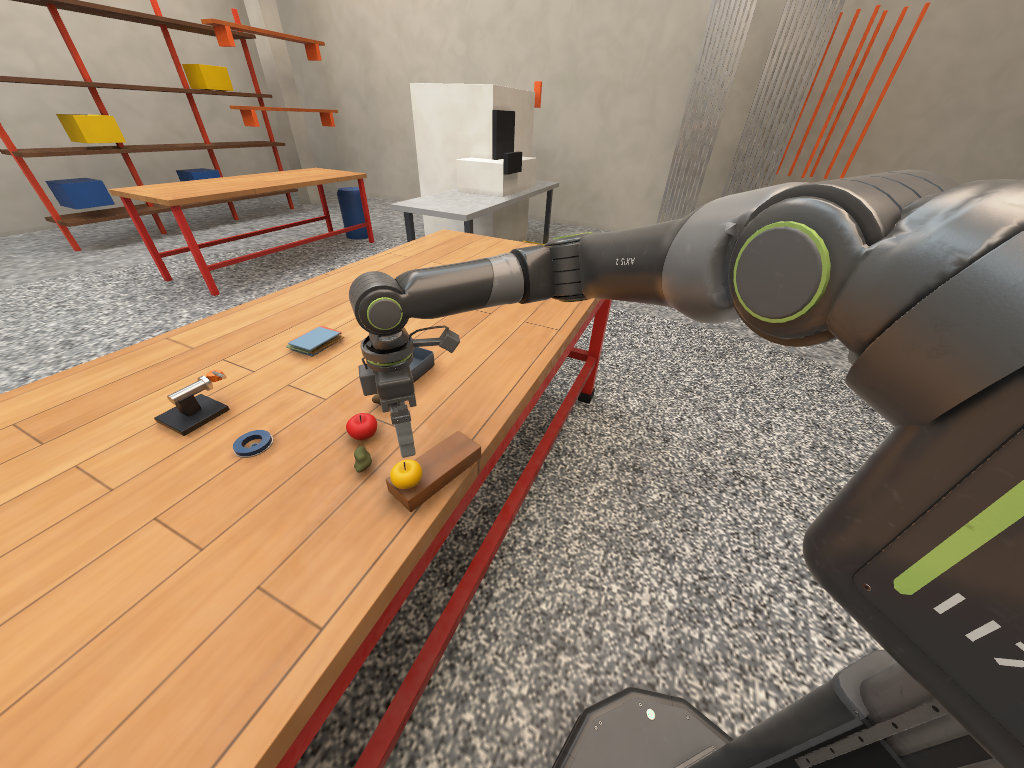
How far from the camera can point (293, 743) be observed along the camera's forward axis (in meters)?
0.47

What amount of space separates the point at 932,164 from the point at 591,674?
254.48 inches

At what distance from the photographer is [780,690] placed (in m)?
1.17

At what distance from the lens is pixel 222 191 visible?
10.729 ft

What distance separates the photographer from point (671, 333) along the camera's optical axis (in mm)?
3137

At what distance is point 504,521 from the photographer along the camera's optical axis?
4.117ft

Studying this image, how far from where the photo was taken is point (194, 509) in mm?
647

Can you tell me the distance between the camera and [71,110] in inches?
190.69

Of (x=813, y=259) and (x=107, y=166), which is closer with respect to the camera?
(x=813, y=259)

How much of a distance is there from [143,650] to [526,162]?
463.0 cm

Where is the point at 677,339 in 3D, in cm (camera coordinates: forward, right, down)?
(305.4, 137.9, -37.1)

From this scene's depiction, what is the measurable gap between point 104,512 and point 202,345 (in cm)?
60.0

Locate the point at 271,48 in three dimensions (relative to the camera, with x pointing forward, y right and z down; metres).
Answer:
(5.545, -3.638, -5.075)

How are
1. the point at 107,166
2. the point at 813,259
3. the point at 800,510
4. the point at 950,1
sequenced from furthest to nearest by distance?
1. the point at 107,166
2. the point at 950,1
3. the point at 800,510
4. the point at 813,259

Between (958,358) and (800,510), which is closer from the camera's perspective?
(958,358)

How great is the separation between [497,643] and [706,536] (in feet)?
3.25

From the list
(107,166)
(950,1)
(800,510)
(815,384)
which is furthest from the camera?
(107,166)

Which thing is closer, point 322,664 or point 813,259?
point 813,259

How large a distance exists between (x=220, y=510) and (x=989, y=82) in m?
7.06

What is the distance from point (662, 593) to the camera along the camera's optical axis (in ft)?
4.59

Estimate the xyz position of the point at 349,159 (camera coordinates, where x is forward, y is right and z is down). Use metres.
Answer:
(7.388, -3.275, -4.525)

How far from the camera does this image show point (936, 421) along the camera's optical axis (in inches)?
6.72

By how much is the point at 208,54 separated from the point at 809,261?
9288 mm
